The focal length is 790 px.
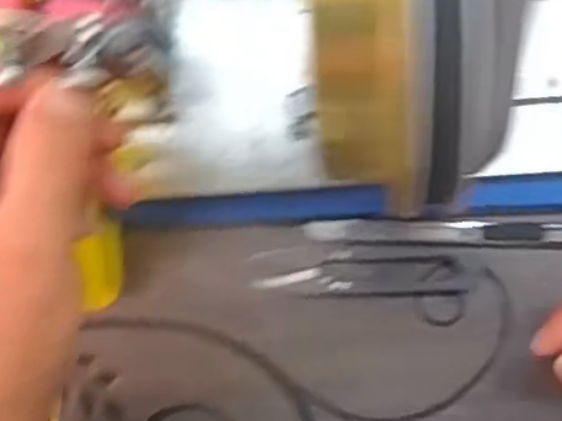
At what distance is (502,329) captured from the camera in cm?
36.5

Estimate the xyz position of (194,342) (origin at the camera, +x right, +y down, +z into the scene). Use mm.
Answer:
(-40, 62, 373)

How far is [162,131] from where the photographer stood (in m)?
0.37

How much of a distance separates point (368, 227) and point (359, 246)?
1.1 cm

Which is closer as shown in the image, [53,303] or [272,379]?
[53,303]

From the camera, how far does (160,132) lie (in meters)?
0.36

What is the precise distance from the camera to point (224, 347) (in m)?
0.37

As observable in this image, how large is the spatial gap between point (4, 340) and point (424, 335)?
0.20 m

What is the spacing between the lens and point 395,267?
1.198 ft

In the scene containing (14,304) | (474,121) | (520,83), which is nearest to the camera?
(474,121)

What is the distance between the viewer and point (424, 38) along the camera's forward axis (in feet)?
0.57

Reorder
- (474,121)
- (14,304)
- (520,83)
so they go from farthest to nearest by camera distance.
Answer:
(520,83) → (14,304) → (474,121)

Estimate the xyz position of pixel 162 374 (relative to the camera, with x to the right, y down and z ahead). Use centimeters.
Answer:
(-5.6, 7.8, 37.5)

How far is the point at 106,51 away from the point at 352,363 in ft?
0.62

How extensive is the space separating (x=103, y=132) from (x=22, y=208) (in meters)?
0.04

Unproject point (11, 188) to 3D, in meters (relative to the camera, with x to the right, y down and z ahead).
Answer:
(-0.081, -0.007, 0.239)

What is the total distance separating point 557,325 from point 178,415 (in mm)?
180

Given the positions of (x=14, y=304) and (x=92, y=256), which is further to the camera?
(x=92, y=256)

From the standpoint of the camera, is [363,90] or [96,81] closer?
[363,90]

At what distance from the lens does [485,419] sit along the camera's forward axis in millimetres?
375

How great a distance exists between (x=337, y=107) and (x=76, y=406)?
0.25 m

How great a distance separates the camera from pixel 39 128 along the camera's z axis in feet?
0.80

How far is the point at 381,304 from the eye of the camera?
1.196 feet
